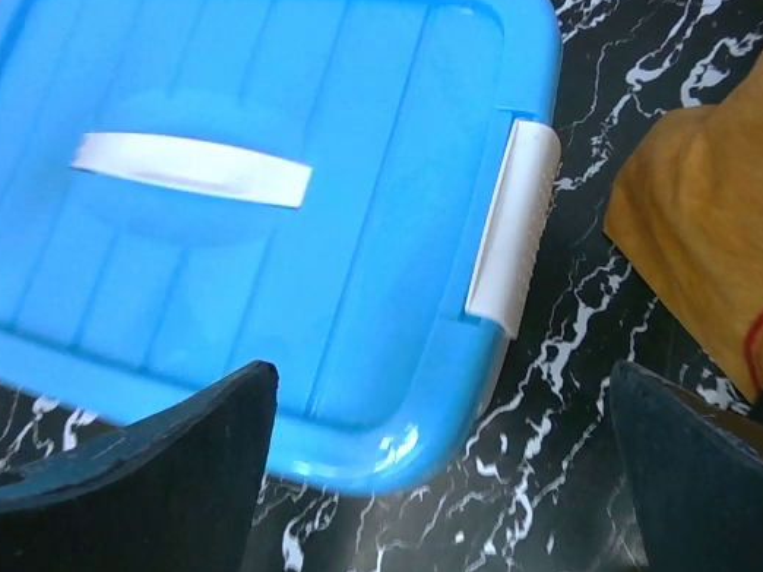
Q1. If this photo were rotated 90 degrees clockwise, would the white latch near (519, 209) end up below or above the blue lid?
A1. Below

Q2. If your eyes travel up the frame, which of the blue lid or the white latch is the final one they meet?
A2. The blue lid

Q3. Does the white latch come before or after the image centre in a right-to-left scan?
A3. Before

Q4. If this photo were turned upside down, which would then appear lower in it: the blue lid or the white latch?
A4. The blue lid

